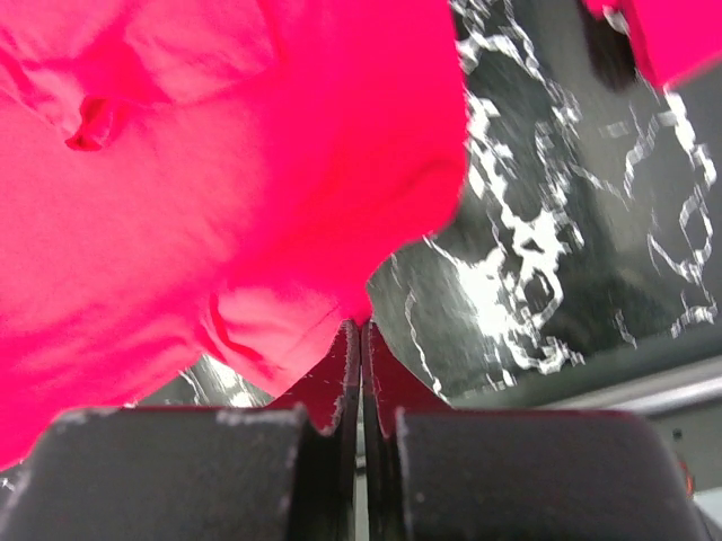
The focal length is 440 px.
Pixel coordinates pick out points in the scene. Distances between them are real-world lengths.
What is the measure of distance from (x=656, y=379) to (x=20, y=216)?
45.5 cm

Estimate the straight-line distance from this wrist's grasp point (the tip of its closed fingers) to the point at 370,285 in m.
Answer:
0.150

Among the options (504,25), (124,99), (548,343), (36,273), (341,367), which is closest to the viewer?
(341,367)

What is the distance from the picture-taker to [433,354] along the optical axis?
0.309 metres

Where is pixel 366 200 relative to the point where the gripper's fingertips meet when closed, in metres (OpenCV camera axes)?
(0.002, -0.065, 0.119)

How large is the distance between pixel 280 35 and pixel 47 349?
11.27 inches

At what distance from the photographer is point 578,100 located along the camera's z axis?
0.808 feet

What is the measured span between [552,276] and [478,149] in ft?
0.308

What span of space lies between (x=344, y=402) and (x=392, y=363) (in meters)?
0.025

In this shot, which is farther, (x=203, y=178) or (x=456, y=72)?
(x=203, y=178)

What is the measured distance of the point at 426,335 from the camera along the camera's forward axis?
1.002ft

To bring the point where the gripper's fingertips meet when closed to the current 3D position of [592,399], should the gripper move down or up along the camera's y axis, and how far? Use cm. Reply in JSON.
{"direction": "down", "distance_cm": 6.8}

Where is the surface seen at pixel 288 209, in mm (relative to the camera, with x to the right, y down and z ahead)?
(-49, -42, 280)

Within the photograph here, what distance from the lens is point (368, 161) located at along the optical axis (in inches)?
10.42

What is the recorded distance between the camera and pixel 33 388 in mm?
339

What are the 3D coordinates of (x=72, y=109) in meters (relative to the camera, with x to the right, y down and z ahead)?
(-0.171, -0.097, 0.255)

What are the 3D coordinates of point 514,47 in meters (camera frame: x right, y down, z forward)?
(0.082, -0.126, 0.241)

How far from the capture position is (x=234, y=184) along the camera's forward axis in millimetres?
282

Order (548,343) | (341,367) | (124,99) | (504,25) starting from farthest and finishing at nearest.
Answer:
(548,343) > (124,99) > (504,25) > (341,367)

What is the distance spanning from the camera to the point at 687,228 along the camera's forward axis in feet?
0.858

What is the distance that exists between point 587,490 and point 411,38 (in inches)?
10.22

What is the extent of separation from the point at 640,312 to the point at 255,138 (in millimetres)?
268

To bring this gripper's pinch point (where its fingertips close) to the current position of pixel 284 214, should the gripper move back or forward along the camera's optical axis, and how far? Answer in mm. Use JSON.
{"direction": "forward", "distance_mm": 132}

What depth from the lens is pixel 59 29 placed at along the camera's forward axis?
0.261 meters

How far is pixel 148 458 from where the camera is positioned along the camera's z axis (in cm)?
3.2

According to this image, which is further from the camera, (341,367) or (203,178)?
(203,178)

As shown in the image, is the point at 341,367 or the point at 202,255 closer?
the point at 341,367
